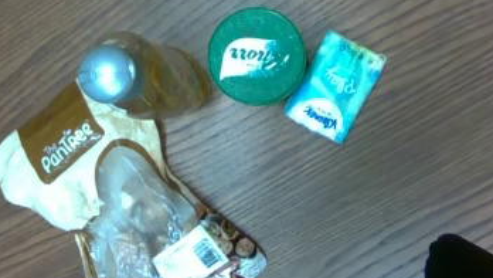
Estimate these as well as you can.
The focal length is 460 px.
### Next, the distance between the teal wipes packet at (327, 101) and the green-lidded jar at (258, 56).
~8.5 cm

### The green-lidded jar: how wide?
About 6.3 cm across.

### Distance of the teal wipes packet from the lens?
Its depth is about 35.1 cm.

